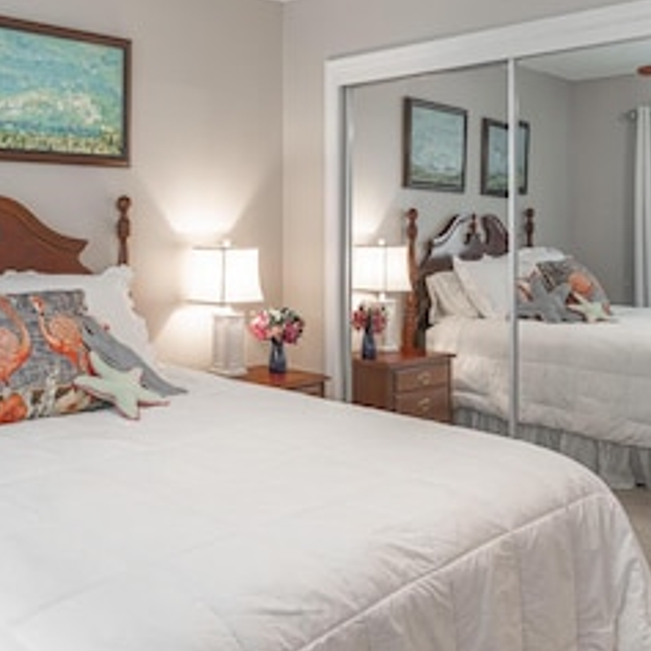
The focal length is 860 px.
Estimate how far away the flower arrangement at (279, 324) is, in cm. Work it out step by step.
Endpoints: (249, 322), (304, 329)
Physical span ≈ 24.5 cm
Span in pixels = √((304 - 249)² + (329 - 322)²) = 55 px
Depth = focal length × physical span / span in pixels = 860 × 24.5 / 55 = 383.1 cm
